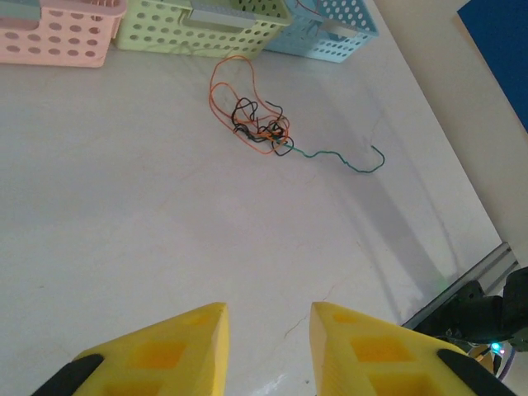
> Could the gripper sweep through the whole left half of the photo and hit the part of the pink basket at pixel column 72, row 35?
yes
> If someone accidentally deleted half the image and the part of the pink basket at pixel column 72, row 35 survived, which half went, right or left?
right
